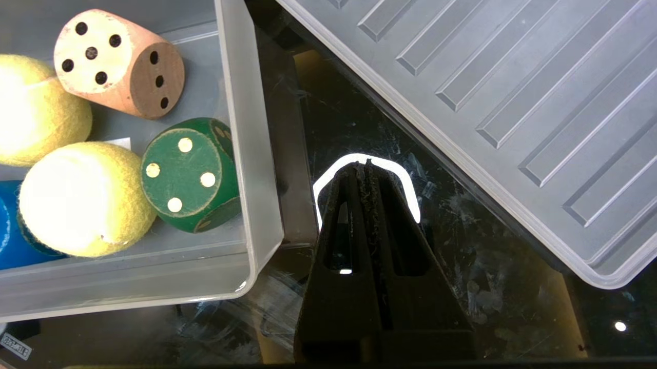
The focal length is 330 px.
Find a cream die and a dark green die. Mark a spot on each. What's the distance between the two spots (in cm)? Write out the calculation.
Cream die: at (115, 64), depth: about 17.2 cm
Dark green die: at (190, 174), depth: about 16.3 cm
Offset in the image plane: about 7.3 cm
Depth offset = 17.2 - 16.3 = 0.9 cm
Distance = sqrt(offset in the image plane^2 + depth offset^2) = sqrt(7.3^2 + 0.9^2) = 7.4 cm
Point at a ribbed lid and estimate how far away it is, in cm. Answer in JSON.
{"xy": [493, 97], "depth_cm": 18.7}
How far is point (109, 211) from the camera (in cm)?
16.8
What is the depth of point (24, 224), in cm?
17.7
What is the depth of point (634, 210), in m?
0.174
